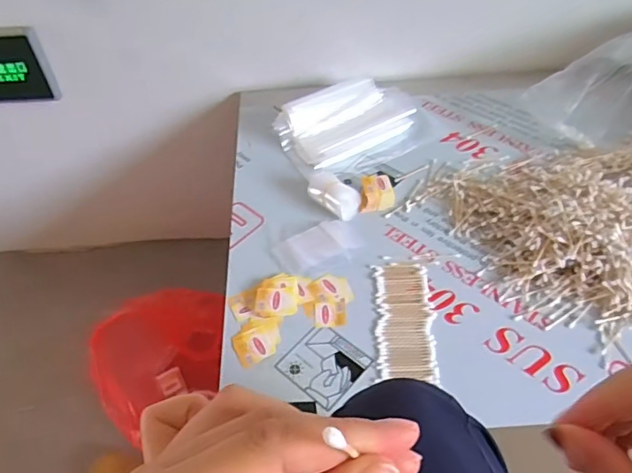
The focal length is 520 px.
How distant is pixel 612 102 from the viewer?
3.086 feet

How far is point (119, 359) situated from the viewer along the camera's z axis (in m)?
1.066

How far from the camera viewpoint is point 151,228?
4.846ft

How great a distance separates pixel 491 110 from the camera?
40.22 inches

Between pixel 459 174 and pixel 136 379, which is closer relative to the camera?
pixel 459 174

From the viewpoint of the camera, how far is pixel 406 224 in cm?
83.3

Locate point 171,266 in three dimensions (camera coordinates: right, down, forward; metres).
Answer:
(-0.436, 0.092, 1.576)

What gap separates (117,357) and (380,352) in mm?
624

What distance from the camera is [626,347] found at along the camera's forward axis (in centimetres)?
67.7

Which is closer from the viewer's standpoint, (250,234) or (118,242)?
(250,234)

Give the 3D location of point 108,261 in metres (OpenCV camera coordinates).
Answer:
(-0.619, 0.075, 1.564)

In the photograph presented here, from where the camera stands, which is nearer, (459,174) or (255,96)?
(459,174)

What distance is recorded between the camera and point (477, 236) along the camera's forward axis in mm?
802

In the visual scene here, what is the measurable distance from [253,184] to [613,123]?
0.639m

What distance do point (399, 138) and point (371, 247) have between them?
0.897 ft

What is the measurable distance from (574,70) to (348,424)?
93.7 cm

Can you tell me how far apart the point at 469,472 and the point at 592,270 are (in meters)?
0.449

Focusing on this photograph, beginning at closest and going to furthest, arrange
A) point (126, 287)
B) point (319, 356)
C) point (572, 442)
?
point (572, 442), point (319, 356), point (126, 287)

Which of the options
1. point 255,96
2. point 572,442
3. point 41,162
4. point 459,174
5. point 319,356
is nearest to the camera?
point 572,442

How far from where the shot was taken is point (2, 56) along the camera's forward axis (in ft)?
3.341

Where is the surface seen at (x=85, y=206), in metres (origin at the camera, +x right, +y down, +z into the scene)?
(-0.616, -0.081, 1.400)

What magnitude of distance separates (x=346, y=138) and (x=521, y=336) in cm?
45.9

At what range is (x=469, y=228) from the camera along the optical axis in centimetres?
81.1
